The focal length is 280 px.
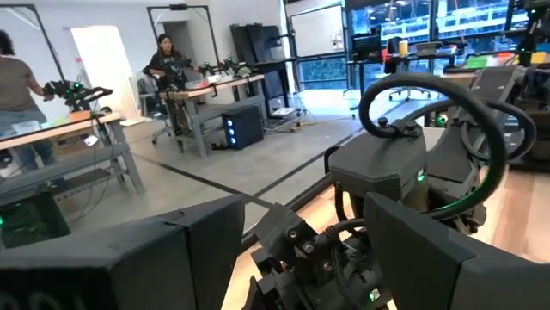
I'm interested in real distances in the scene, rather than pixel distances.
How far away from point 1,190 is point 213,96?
2.166m

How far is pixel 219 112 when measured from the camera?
3537mm

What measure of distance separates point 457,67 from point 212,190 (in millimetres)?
2200

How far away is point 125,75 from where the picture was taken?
168.78 inches

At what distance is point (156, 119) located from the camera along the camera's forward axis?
4.273 meters

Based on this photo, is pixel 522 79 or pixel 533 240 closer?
pixel 522 79

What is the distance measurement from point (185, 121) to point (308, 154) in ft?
5.694

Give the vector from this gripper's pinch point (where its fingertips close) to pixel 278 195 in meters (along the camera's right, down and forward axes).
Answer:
(-0.002, 0.299, 2.256)

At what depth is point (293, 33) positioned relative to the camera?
4777mm

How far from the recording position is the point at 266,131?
13.415ft

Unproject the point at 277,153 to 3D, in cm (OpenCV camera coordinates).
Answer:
(-0.9, -5.3, 329.9)

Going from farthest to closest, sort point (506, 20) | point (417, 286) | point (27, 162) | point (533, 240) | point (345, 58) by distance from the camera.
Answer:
point (345, 58) > point (506, 20) > point (27, 162) > point (533, 240) > point (417, 286)

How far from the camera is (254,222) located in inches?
80.49

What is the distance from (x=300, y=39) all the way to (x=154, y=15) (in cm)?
232.8

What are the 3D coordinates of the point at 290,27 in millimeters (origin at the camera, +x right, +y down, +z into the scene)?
(209, -2249, 4769)

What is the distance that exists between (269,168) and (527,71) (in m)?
2.629

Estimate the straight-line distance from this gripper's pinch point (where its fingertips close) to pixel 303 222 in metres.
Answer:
0.086

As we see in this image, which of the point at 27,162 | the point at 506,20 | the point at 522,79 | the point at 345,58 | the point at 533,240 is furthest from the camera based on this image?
the point at 345,58

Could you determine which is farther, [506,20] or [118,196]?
[506,20]

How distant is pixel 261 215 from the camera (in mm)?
2120

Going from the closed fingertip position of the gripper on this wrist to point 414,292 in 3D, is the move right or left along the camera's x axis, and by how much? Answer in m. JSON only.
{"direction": "right", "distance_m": 0.026}

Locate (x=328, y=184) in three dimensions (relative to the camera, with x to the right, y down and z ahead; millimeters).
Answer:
(122, 63, 670)

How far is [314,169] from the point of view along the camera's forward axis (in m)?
2.748

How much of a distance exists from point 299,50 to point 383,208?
5.199 m

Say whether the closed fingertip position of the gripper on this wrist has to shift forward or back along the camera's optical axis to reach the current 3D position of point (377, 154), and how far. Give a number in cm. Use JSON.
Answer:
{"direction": "forward", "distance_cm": 9.0}

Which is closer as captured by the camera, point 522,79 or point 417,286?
point 417,286

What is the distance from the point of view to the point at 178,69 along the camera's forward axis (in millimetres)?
3538
